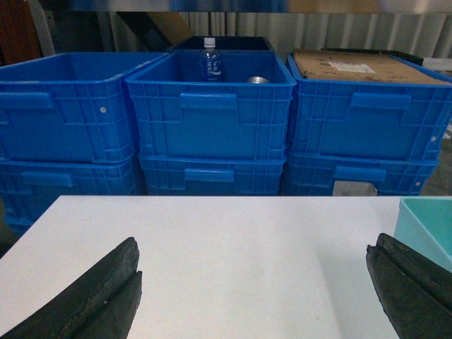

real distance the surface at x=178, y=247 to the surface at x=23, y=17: 87.3 centimeters
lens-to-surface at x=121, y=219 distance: 51.2 centimeters
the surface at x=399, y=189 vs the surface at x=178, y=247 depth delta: 18.0 centimeters
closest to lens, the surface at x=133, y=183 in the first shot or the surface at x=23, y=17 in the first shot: the surface at x=133, y=183 in the first shot
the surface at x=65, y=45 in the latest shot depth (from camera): 94.4 centimeters
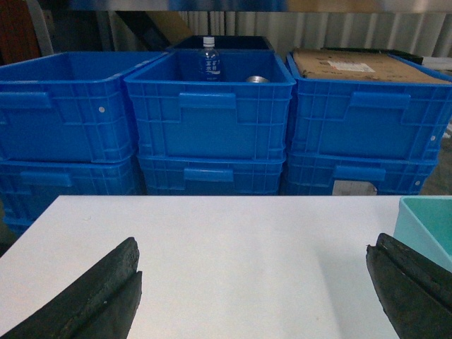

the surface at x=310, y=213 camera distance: 52.5 centimeters
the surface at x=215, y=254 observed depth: 43.9 centimeters
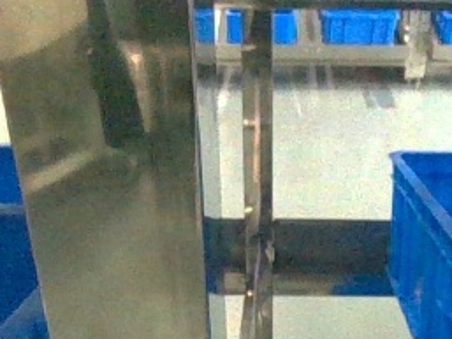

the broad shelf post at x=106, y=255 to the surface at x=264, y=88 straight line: 77.2 centimeters
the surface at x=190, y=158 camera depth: 14.2 centimeters
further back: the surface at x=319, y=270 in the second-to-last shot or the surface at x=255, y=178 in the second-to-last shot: the surface at x=255, y=178 in the second-to-last shot
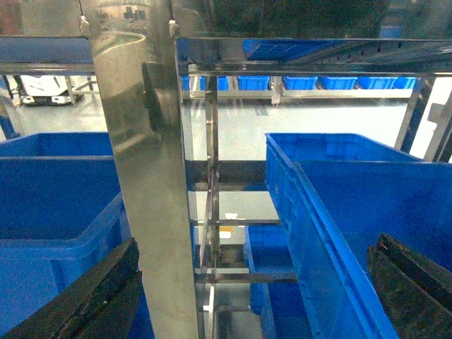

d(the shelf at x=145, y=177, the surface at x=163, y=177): 1.0 centimeters
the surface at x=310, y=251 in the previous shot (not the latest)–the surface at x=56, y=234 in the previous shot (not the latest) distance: 83.9 centimeters
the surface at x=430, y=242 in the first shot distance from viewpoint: 32.4 centimeters
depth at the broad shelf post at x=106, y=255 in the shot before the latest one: 15.1 centimeters
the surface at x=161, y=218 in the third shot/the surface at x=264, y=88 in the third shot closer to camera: the surface at x=161, y=218 in the third shot
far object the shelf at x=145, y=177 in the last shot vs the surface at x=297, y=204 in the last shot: the surface at x=297, y=204 in the last shot
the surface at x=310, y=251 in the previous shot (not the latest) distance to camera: 96.9 centimeters
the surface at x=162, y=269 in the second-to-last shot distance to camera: 15.2 centimeters
